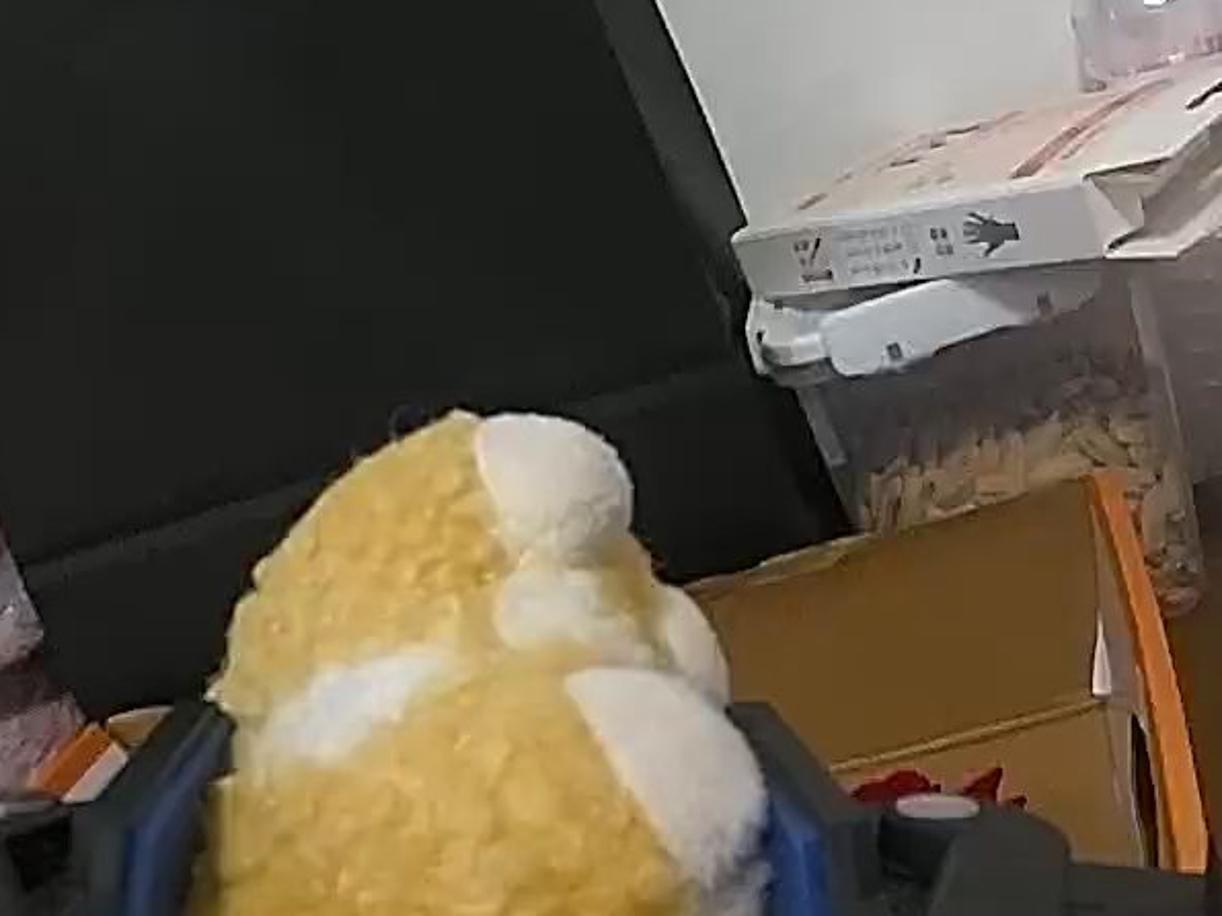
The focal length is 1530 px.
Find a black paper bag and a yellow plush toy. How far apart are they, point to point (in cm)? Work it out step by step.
Black paper bag: at (292, 132), depth ~ 43.2 cm
Yellow plush toy: at (487, 828), depth ~ 10.1 cm
Difference across the image ~ 11.4 cm
Depth difference = 43.2 - 10.1 = 33.1 cm
Total distance = sqrt(difference across the image**2 + depth difference**2) = sqrt(11.4**2 + 33.1**2) = 35.0 cm
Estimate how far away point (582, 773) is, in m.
0.103
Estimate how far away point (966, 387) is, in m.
0.420
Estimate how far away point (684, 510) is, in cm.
43.2
